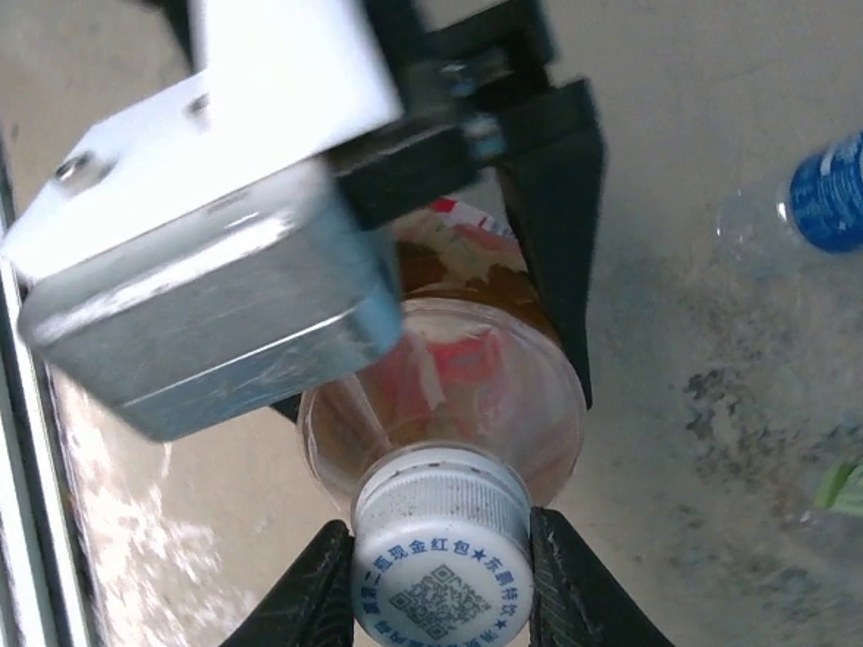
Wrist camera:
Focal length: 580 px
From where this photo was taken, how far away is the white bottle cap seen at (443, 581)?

8.6 centimetres

